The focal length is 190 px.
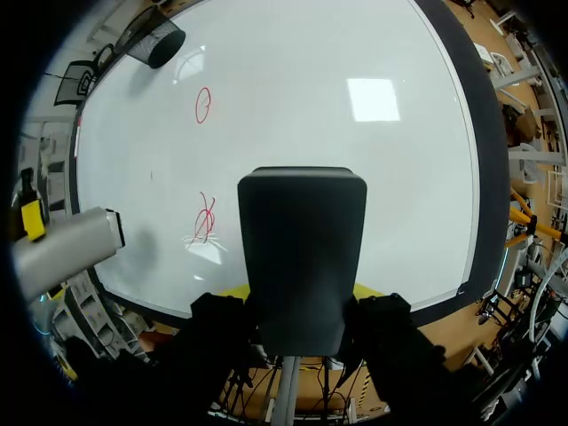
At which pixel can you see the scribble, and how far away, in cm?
[204,223], 20.8 cm

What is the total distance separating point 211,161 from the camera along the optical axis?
192 millimetres

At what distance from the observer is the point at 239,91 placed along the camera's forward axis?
0.173 metres

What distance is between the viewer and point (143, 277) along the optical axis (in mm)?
247

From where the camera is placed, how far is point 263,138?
182mm

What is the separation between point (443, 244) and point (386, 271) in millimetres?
88

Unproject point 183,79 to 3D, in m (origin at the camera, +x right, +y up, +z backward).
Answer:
(-0.157, 0.184, -0.172)

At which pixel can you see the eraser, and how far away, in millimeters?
(301, 256), 78 millimeters

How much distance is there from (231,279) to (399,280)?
216 millimetres

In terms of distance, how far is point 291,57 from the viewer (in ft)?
0.522

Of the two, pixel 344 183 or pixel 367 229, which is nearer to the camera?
pixel 344 183

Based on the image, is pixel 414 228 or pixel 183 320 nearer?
pixel 414 228

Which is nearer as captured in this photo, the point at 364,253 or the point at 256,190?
the point at 256,190

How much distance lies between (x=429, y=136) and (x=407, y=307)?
0.621ft

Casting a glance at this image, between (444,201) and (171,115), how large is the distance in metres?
0.366

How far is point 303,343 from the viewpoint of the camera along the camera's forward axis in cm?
9.6

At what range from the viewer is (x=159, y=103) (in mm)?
181

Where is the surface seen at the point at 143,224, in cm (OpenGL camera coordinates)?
(-24.3, -1.7, -22.1)

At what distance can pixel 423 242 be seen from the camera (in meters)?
0.188
